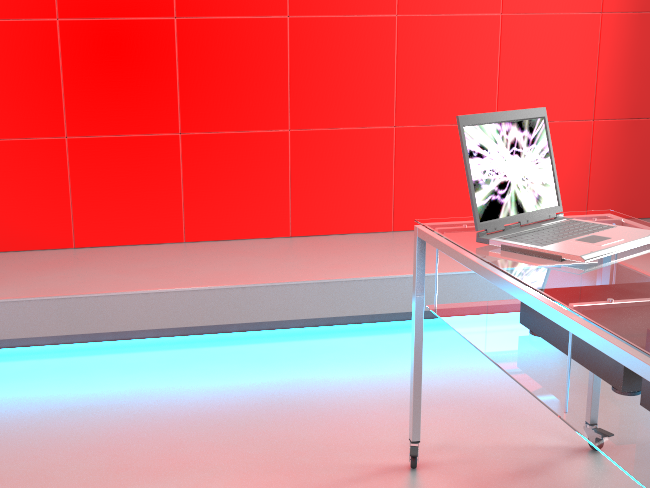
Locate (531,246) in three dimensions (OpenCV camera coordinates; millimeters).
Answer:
(438, 6, 1922)

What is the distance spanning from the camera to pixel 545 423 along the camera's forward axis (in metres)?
2.74

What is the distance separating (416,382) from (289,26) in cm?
211

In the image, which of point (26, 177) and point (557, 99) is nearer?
point (26, 177)

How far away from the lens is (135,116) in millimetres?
3898

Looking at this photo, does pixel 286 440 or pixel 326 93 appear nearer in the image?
pixel 286 440

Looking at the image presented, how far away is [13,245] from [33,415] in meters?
1.34

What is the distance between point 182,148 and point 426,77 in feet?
3.86

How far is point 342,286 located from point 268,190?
85cm

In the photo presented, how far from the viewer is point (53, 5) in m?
3.73

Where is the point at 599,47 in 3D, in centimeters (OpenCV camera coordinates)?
(130, -93, 434)

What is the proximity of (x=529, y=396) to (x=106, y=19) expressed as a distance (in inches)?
91.8

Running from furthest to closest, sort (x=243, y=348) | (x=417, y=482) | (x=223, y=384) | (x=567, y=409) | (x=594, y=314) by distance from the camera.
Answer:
(x=243, y=348) → (x=223, y=384) → (x=417, y=482) → (x=567, y=409) → (x=594, y=314)

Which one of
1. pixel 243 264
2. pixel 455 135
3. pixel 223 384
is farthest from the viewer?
pixel 455 135

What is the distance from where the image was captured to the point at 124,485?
2322 mm

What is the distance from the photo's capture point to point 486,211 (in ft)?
6.70

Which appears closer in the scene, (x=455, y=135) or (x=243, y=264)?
(x=243, y=264)

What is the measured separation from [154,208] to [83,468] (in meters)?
1.78

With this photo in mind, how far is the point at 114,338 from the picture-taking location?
3481 millimetres

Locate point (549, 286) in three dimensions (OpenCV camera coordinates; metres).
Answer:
(0.42, 0.08, 1.68)

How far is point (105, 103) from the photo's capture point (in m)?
3.86

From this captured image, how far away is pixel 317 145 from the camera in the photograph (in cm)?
412

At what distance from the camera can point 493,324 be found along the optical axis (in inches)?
84.3
